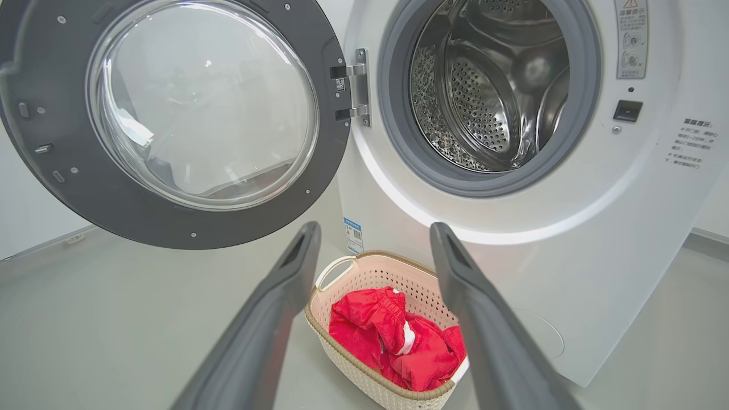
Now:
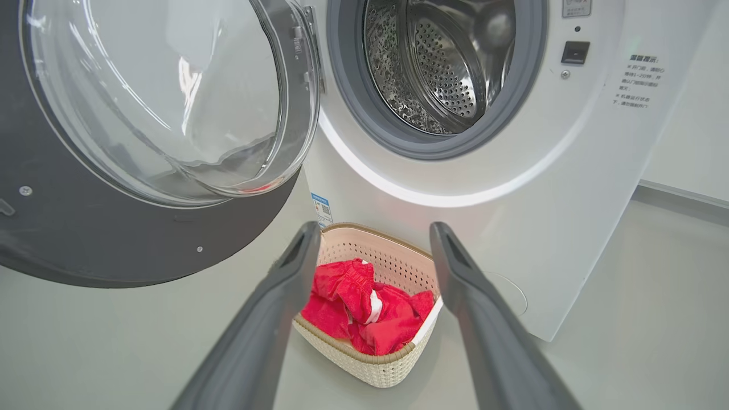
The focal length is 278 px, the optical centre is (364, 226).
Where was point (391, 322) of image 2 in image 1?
[425, 355]
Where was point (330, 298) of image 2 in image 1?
[362, 325]
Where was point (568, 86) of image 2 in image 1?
[618, 141]
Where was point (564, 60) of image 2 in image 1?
[615, 117]
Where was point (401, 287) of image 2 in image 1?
[431, 320]
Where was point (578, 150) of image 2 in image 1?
[627, 202]
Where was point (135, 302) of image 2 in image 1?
[167, 314]
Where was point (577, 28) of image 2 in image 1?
[631, 89]
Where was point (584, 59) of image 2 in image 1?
[636, 117]
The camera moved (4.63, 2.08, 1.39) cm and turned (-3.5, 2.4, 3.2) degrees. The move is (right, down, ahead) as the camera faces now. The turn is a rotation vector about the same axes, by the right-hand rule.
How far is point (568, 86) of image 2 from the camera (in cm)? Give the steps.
In image 1: (618, 141)
Lens distortion: too large to triangulate
Estimated depth ≈ 28.8 cm
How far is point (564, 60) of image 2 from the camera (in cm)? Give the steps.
In image 1: (615, 117)
Lens distortion: too large to triangulate
Estimated depth ≈ 28.0 cm
